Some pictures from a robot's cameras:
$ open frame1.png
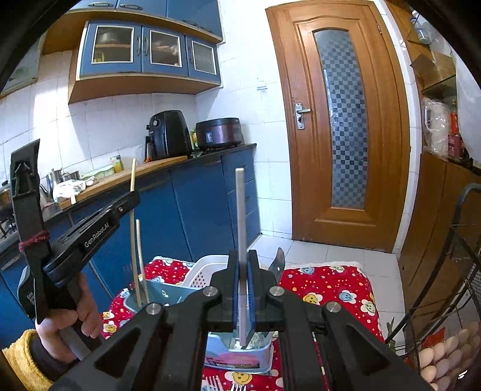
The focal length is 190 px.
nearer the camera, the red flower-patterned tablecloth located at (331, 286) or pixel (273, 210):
The red flower-patterned tablecloth located at (331, 286).
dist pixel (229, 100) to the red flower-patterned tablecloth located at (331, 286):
143.2 cm.
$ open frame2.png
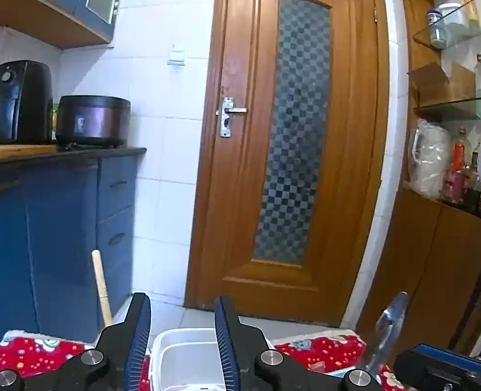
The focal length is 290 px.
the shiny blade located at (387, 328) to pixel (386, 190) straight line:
128.6 cm.
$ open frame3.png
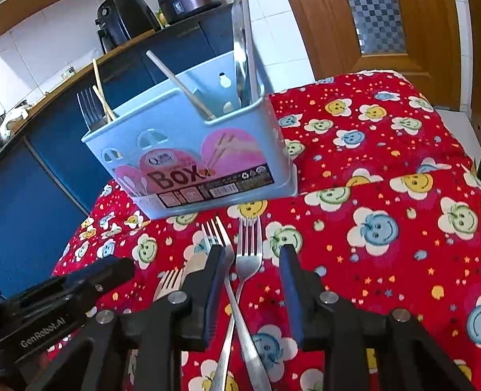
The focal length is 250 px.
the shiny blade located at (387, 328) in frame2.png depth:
18.7 cm.
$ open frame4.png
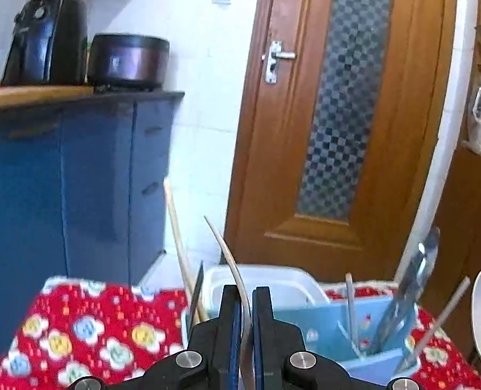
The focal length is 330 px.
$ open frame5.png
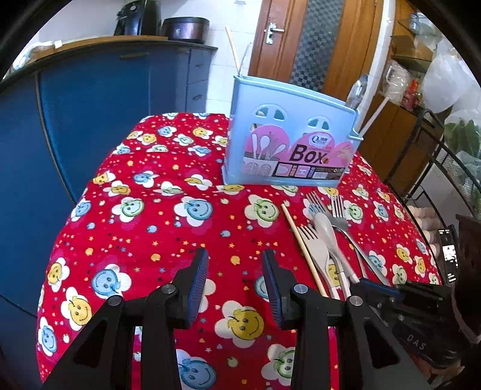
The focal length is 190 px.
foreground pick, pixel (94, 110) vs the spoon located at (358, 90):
The spoon located at (358, 90).
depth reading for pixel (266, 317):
13.1 cm.
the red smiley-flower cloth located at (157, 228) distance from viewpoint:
17.1 cm.
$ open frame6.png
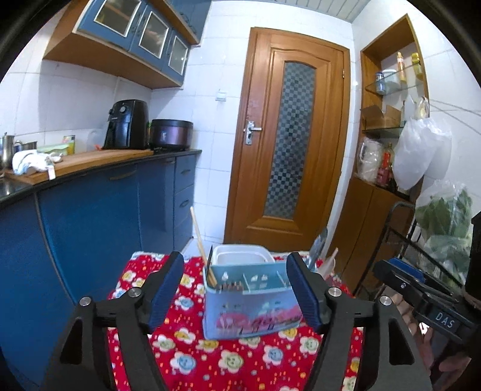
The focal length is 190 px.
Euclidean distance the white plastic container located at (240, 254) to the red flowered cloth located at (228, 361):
26.0 cm.
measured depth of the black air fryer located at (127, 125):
76.0 cm.
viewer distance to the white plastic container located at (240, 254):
44.3 cm.
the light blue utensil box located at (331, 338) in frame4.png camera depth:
25.0 cm.
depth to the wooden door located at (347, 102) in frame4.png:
127.6 cm.
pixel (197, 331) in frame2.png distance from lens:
29.7 cm.
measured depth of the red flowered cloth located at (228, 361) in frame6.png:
21.7 cm.
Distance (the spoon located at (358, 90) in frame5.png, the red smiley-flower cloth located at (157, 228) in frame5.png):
33.6 cm.
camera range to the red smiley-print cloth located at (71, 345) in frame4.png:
30.9 cm.
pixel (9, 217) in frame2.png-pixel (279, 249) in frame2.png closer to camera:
Pixel (9, 217) in frame2.png.
